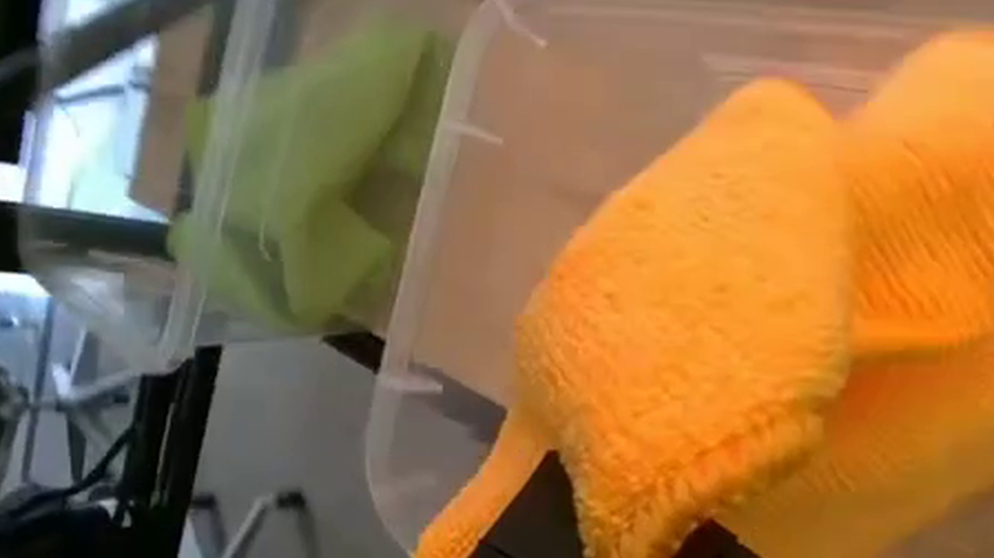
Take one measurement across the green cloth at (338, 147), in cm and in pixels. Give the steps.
True size ≈ 18.5 cm
Edge pixels: (244, 313), (408, 27)
Apparent size = √((408 - 244)² + (313 - 27)²) = 330 px
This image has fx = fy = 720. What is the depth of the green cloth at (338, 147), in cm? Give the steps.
Distance from the camera = focal length · true size / apparent size = 720 · 18.5 / 330 = 40.4 cm
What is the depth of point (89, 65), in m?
0.428
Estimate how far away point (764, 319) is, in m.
0.093
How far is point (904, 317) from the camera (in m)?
0.118
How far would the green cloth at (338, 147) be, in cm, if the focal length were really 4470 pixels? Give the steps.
Distance from the camera = focal length · true size / apparent size = 4470 · 18.5 / 330 = 250.6 cm
